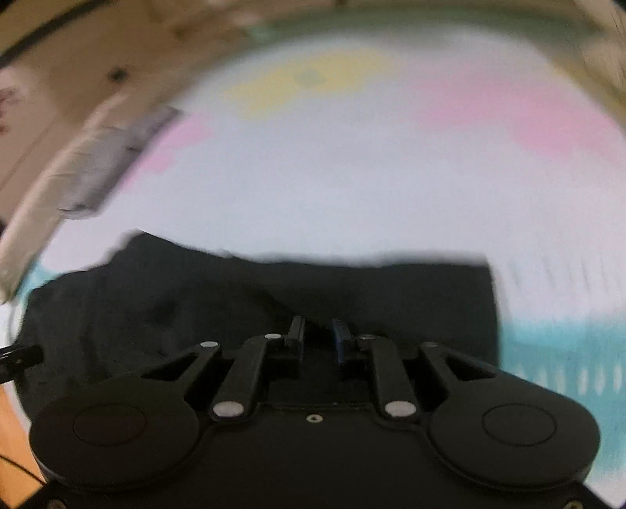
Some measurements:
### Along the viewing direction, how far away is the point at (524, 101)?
~309 millimeters

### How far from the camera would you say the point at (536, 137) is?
~263 millimeters

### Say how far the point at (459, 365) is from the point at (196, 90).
~976 millimeters

